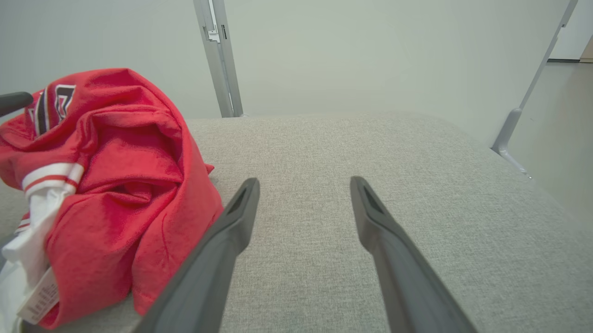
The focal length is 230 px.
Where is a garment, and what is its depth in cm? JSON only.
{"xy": [120, 185], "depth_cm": 16.1}
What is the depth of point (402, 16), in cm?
61.2
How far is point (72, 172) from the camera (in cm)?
15.2
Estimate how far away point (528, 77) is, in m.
0.71
